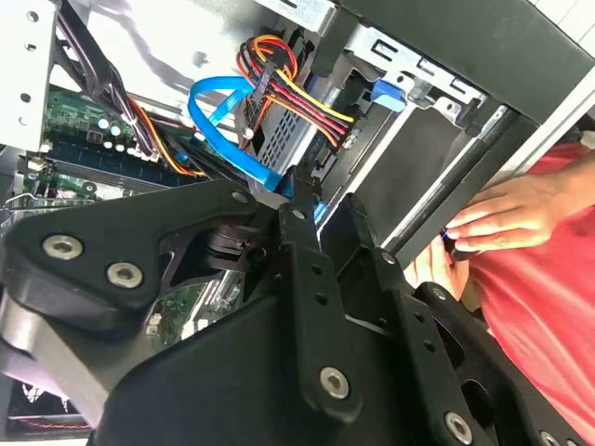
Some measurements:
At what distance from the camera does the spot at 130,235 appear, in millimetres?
77 millimetres.
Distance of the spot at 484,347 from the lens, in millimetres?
98 millimetres.
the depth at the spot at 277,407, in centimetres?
6.2 centimetres.
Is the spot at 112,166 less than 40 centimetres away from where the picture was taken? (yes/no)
Yes.
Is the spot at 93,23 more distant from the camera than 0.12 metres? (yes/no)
Yes.
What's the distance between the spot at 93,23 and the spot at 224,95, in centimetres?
10.6 centimetres.
